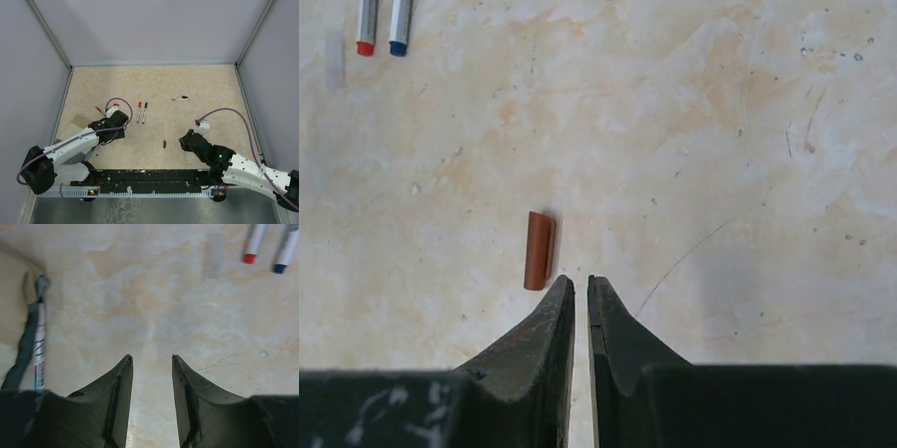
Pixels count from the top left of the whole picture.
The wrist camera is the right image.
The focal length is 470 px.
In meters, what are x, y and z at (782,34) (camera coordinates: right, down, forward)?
(0.081, -0.083, 0.206)

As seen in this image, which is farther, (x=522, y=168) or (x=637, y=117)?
(x=522, y=168)

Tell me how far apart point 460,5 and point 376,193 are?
0.14m

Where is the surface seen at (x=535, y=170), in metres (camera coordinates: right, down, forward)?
(-0.035, -0.030, 0.263)

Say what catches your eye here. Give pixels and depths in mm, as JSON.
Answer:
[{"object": "dark-red pen cap", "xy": [539, 249], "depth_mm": 252}]

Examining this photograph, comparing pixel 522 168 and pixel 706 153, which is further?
pixel 522 168

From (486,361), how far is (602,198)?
16.6 centimetres

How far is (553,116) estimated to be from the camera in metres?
0.26

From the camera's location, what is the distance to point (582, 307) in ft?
0.81

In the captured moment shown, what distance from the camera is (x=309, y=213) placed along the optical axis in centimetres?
35.7

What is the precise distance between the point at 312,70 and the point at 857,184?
380mm

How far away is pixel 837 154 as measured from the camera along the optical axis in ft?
0.64

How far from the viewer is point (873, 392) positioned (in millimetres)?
34

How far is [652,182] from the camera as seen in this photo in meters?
0.23

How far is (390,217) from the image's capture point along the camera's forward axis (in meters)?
0.32

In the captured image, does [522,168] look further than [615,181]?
Yes

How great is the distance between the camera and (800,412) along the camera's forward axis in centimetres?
3.3

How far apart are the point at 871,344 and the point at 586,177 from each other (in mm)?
150
